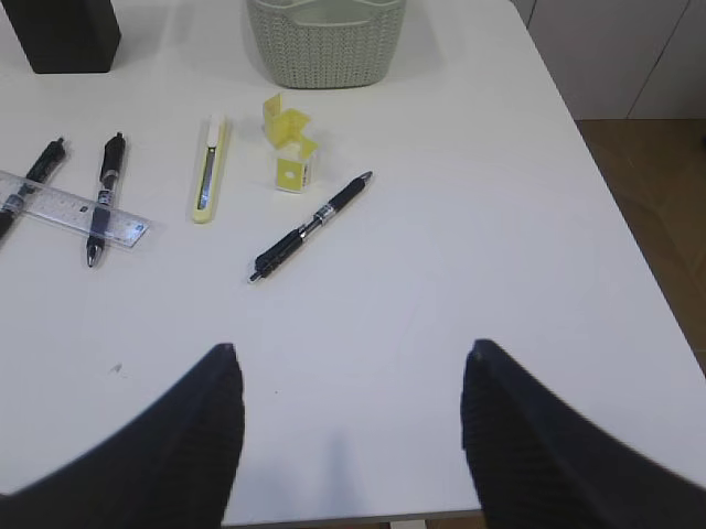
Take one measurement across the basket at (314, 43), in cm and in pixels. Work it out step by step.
Actual span ≈ 13.3 cm
Opposite edges: (257, 44), (396, 44)
Span in pixels = 396 − 257 = 139 px
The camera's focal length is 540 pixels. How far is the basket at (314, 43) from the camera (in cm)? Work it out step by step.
Distance = focal length × actual span / span in pixels = 540 × 13.3 / 139 = 51.7 cm
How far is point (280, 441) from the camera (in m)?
0.33
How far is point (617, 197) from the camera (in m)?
1.53
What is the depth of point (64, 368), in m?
0.35
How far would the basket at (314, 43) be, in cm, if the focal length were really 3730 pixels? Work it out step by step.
Distance = focal length × actual span / span in pixels = 3730 × 13.3 / 139 = 356.9 cm
